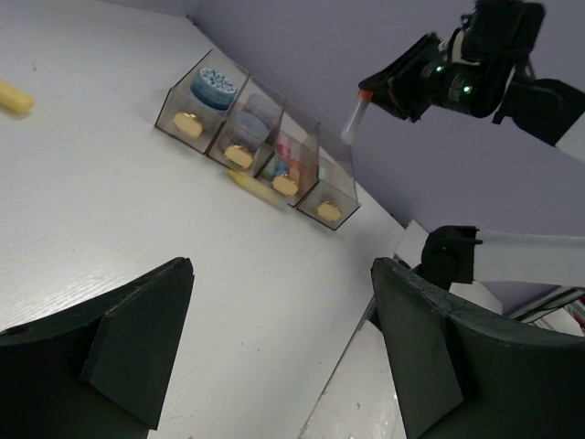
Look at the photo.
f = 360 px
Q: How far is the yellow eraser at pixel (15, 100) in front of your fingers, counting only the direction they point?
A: 24.4 centimeters.
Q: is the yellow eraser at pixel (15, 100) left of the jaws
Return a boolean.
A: True
